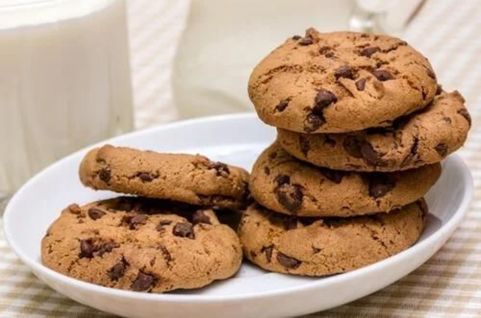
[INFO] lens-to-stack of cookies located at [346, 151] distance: 43.0 centimeters
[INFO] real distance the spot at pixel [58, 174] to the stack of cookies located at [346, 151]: 12.2 centimeters
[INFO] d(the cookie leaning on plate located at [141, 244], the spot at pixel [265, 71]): 7.3 centimeters
